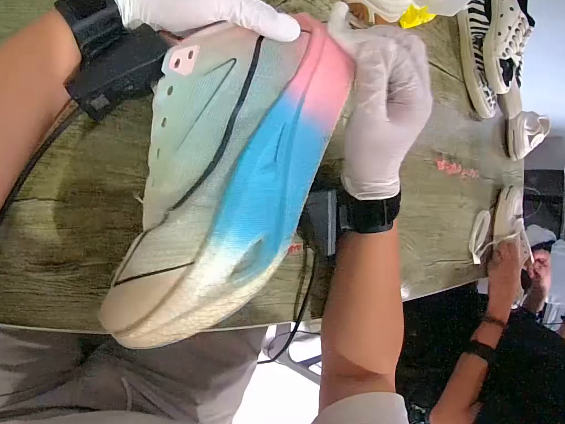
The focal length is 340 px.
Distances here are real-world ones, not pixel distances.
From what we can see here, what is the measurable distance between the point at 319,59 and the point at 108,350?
39.7 cm

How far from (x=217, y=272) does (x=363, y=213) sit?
167mm

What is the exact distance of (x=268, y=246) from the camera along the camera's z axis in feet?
0.658

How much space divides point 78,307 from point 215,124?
0.621ft

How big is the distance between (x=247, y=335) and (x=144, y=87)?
1.178 ft

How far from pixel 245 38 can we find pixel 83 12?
112mm

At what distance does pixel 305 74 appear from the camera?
0.231 meters

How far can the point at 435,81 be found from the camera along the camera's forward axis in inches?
18.68

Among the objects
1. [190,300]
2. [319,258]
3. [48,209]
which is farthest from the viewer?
[319,258]

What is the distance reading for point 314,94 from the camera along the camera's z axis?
0.770ft

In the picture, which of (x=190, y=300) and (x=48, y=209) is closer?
(x=190, y=300)

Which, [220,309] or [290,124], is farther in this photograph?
[290,124]

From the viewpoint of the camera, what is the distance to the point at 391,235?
1.098ft

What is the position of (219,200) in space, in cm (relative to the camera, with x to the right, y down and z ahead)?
(-3.6, -0.7, 19.2)

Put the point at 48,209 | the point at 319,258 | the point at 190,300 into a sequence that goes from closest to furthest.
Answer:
the point at 190,300 < the point at 48,209 < the point at 319,258

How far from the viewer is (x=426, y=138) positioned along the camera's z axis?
459 mm

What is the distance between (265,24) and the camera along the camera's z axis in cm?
19.9

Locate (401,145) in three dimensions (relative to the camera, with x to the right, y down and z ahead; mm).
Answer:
(103, -53, 272)

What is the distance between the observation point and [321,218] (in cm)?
32.0

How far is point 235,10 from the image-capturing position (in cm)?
19.2

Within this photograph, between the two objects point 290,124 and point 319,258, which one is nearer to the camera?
point 290,124

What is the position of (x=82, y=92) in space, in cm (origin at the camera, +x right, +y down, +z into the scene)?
(-12.7, -7.9, 18.4)

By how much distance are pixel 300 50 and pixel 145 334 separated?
219mm
